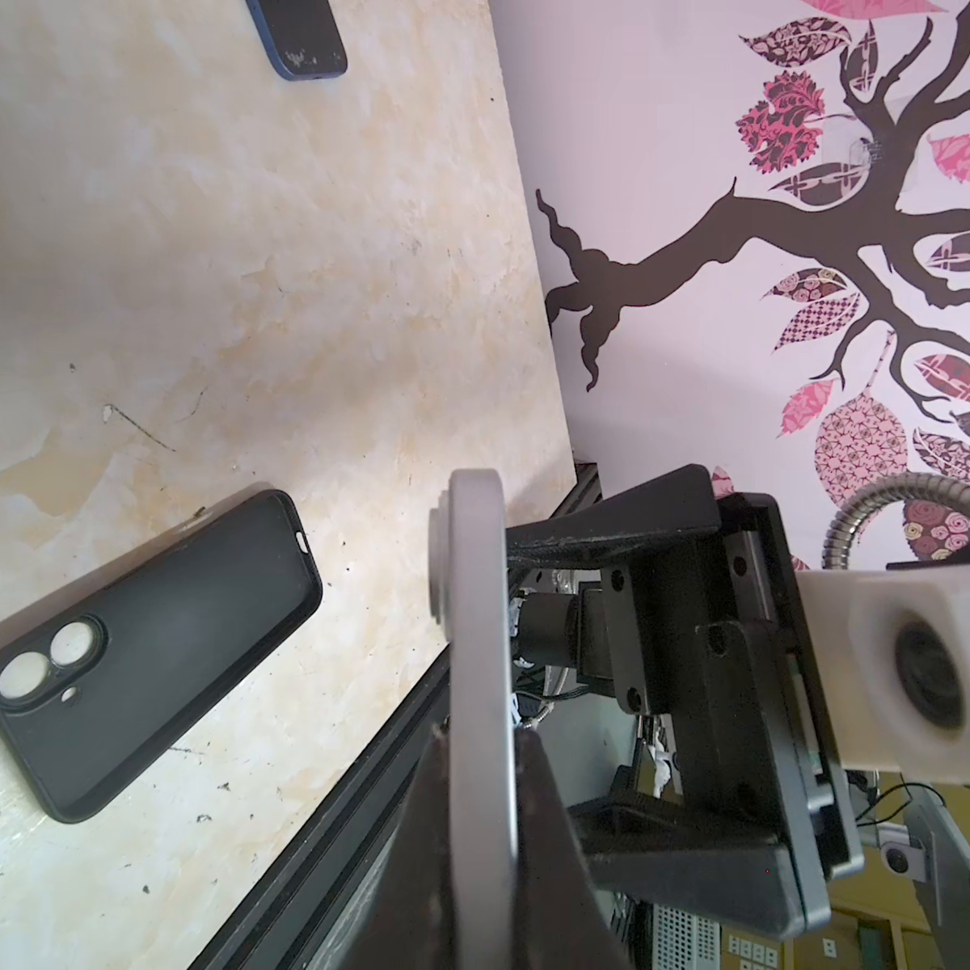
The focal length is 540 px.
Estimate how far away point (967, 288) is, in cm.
54.1
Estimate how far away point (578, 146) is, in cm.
66.7
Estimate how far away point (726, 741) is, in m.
0.158
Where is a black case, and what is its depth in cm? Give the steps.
Location: (149, 651)
Edge pixels: (117, 578), (205, 713)
Size in pixels = √((205 - 117)² + (713 - 578)²) = 161 px
Physical size ≈ 7.4 cm
Depth = focal length · physical size / size in pixels = 540 · 7.4 / 161 = 24.8 cm
